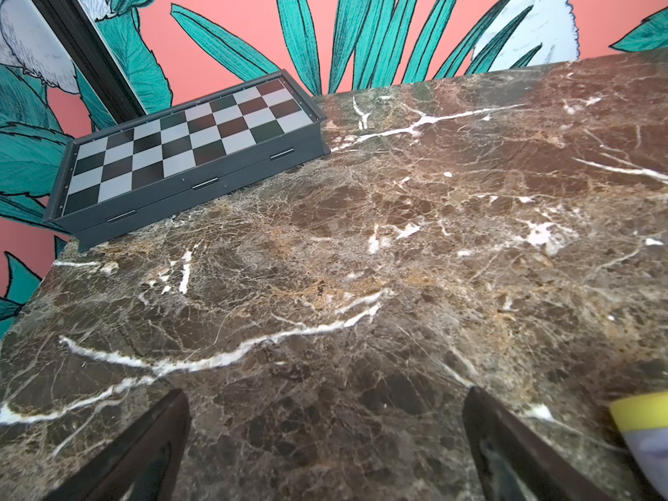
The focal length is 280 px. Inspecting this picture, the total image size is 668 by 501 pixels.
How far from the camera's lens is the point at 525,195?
226 mm

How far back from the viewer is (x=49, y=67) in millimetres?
291

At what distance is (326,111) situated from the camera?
333mm

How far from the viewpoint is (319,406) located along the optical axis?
15.5cm

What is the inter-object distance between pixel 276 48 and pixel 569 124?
33.0 centimetres

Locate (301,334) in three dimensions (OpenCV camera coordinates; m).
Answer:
(-0.021, 0.050, 0.179)

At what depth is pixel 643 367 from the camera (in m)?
0.151

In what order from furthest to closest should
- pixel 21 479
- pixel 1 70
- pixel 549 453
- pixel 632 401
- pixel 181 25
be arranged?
1. pixel 181 25
2. pixel 1 70
3. pixel 21 479
4. pixel 632 401
5. pixel 549 453

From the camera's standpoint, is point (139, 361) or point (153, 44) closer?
point (139, 361)

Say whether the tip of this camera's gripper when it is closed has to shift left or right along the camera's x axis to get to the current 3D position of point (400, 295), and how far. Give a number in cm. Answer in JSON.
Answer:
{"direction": "right", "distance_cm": 4.7}

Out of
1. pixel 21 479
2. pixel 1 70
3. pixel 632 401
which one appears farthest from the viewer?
pixel 1 70

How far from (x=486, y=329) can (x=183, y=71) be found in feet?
1.421

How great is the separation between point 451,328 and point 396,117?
0.751 ft

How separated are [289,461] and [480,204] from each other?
209 mm

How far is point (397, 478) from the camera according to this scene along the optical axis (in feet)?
0.442

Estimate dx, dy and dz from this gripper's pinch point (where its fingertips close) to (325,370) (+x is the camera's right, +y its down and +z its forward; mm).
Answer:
(-2, 17, 69)

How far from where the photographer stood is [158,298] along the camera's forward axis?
0.675ft

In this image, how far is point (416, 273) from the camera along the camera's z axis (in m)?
0.196

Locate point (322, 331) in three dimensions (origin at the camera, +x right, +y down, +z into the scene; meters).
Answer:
(-0.008, 0.048, 0.179)

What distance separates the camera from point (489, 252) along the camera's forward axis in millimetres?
200

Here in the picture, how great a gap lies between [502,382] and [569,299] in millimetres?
69

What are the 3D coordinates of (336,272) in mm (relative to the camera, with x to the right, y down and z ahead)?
(1, 14, 204)

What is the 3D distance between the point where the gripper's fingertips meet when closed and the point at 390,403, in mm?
71

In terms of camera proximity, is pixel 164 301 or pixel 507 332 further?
pixel 164 301

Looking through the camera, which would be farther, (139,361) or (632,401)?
(139,361)

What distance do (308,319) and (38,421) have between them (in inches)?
6.71

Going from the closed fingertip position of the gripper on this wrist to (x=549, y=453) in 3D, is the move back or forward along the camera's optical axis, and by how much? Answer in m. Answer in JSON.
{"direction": "back", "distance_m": 0.028}
